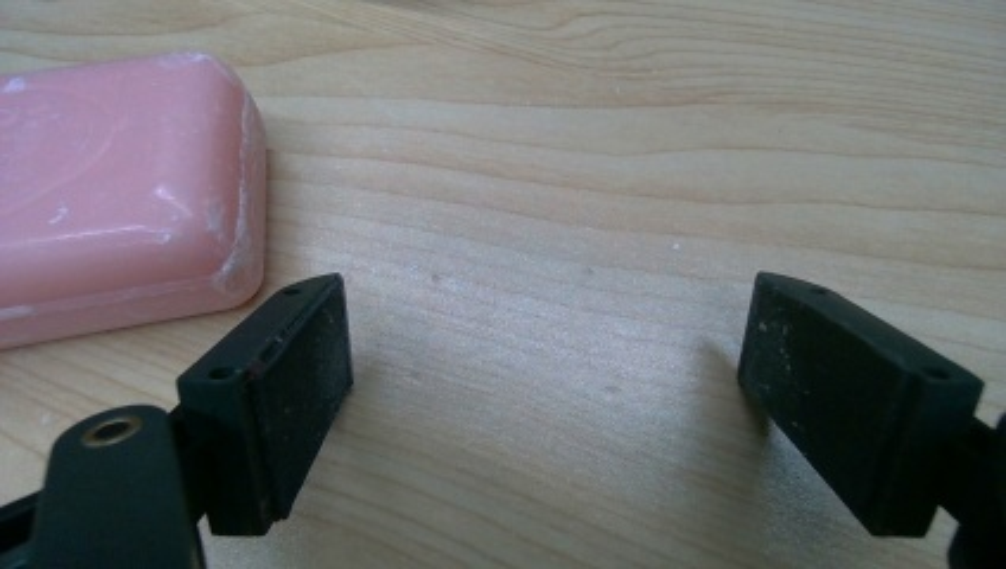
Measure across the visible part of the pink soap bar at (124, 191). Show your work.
Actual size ≈ 5.2 cm
Endpoints: (108, 65), (142, 321)
Apparent size = √((142 - 108)² + (321 - 65)²) = 258 px
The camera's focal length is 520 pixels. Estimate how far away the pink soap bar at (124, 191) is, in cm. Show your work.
Depth = focal length · actual size / apparent size = 520 · 5.2 / 258 = 10.5 cm
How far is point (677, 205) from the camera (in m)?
0.122
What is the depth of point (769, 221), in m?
0.120
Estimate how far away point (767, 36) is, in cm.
15.0
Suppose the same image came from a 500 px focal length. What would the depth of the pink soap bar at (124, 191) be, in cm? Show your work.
Depth = focal length · actual size / apparent size = 500 · 5.2 / 258 = 10.1 cm
